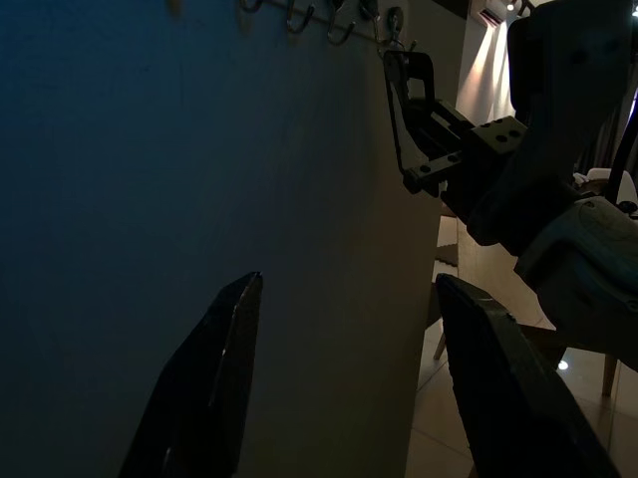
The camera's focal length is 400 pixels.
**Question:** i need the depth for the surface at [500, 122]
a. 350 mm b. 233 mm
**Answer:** b

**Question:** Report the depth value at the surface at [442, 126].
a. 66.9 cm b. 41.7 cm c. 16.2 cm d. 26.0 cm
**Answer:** d

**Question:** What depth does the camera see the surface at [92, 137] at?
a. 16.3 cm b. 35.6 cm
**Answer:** a

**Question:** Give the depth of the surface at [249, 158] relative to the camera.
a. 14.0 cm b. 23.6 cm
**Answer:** b

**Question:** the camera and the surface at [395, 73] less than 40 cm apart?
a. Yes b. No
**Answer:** a

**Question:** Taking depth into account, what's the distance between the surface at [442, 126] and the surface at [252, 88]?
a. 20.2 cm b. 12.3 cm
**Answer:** b

